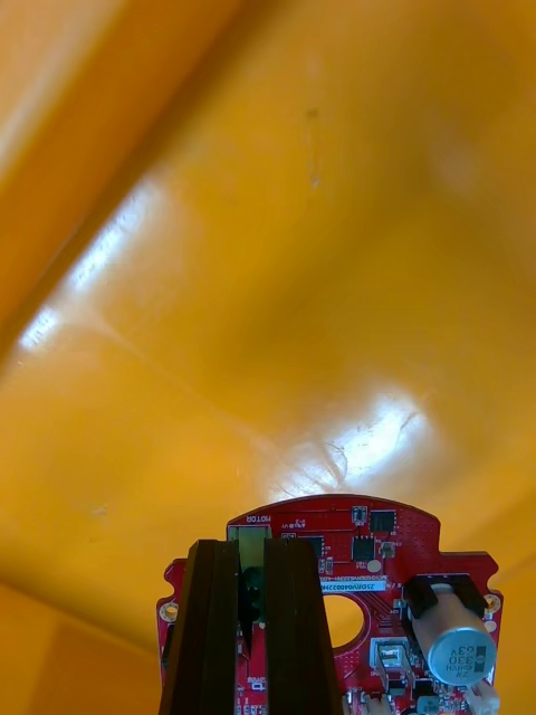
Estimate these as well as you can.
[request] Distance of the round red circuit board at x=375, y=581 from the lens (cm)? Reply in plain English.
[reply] Along the camera's viewing axis, the round red circuit board at x=375, y=581 is 12.1 centimeters out.
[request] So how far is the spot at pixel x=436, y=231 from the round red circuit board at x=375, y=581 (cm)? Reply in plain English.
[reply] The segment joining the spot at pixel x=436, y=231 and the round red circuit board at x=375, y=581 has a length of 11.4 centimeters.
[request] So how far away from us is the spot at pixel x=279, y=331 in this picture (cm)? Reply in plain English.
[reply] In camera coordinates, the spot at pixel x=279, y=331 has a depth of 16.5 centimeters.
